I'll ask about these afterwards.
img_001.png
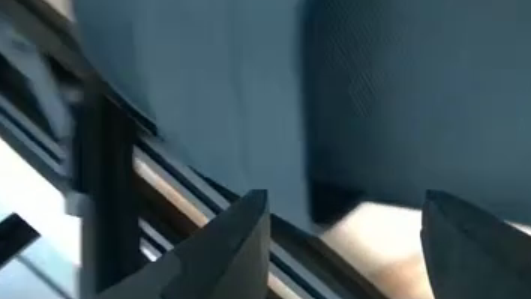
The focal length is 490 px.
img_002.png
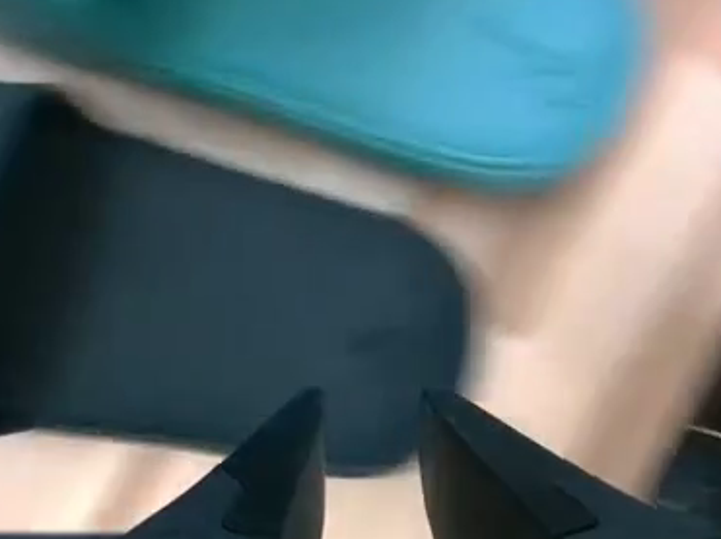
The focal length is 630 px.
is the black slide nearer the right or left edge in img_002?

Left

